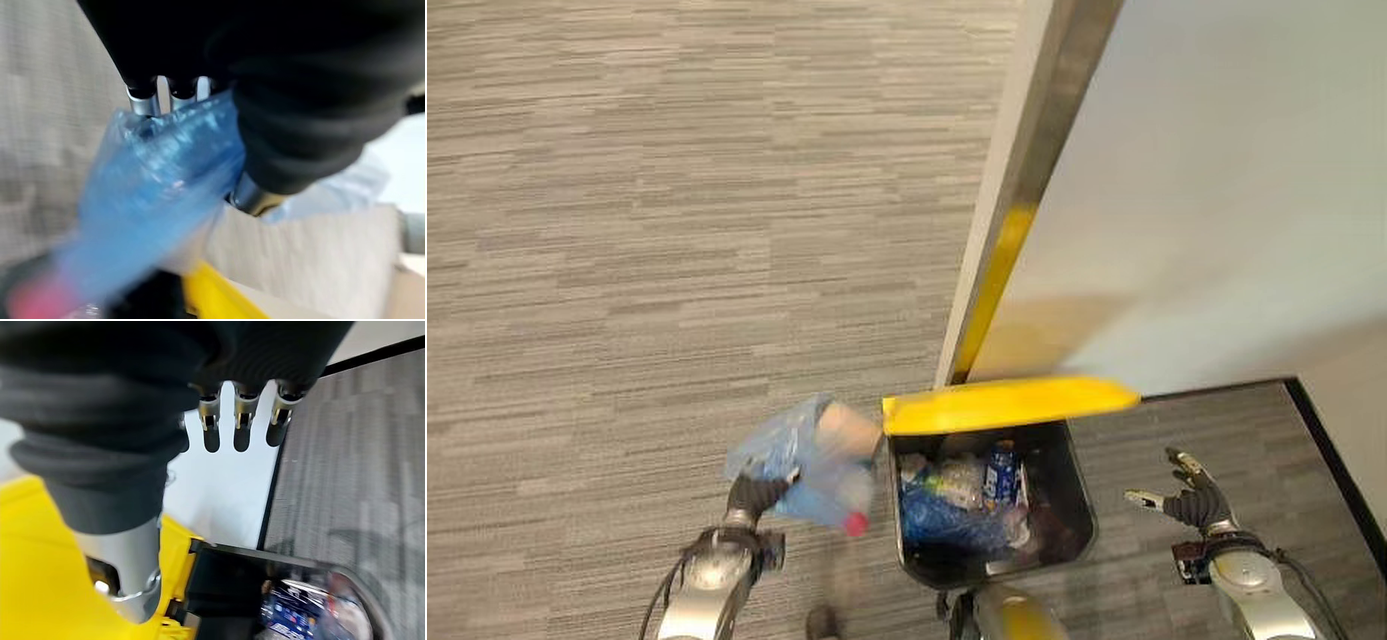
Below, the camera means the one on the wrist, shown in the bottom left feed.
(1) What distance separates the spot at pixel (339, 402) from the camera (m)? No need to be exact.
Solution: 0.79 metres
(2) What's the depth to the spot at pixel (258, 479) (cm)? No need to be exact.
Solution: 77 centimetres
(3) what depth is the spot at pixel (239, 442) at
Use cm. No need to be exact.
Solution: 19 centimetres
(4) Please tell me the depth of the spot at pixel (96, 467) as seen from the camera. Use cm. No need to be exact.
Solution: 4 centimetres
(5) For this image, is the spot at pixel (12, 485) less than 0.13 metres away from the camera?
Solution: No
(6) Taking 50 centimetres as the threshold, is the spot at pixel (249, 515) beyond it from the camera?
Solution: Yes
